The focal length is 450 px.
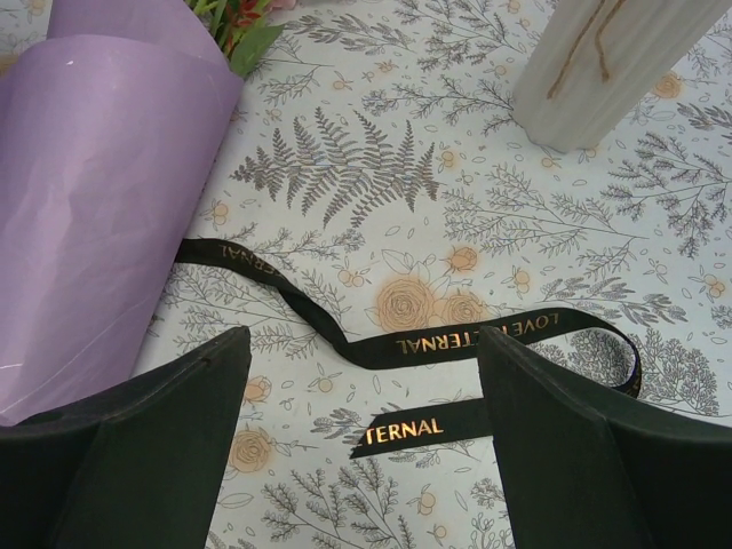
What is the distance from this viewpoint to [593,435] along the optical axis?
73mm

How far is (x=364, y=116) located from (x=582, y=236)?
19.2 cm

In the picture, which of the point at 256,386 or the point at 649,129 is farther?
the point at 649,129

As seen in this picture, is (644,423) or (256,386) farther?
(256,386)

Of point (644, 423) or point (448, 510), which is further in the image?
point (448, 510)

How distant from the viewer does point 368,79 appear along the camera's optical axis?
1.196 ft

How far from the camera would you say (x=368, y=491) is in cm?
28.8

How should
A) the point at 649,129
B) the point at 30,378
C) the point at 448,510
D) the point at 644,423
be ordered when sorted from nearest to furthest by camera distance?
the point at 644,423 < the point at 30,378 < the point at 448,510 < the point at 649,129

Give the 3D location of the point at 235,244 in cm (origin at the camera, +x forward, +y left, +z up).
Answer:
(32.1, 9.4, 2.5)

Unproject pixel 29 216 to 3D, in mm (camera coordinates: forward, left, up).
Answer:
(234, 178, 33)

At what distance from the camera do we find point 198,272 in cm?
32.1

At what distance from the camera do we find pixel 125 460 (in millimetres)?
74

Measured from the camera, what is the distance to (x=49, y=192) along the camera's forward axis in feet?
0.783

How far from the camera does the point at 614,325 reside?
0.320 metres

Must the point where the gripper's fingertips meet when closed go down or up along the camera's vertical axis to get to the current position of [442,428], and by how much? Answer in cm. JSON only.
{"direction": "down", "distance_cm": 8.0}

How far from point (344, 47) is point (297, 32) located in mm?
42

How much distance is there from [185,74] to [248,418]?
22.5 centimetres

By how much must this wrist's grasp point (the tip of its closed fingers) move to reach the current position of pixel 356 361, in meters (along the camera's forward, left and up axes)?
(0.157, 0.005, -0.037)

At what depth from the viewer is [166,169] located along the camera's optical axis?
11.06 inches

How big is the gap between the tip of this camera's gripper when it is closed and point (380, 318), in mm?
167

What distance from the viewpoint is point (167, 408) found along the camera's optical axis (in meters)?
0.089

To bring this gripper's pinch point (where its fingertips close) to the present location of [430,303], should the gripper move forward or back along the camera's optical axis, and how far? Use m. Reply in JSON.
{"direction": "forward", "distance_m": 0.170}

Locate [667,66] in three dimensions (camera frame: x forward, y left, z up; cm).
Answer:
(26.3, -17.8, 12.6)

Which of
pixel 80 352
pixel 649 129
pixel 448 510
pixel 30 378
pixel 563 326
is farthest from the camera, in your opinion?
pixel 649 129

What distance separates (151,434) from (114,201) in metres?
0.218

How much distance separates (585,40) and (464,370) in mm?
214
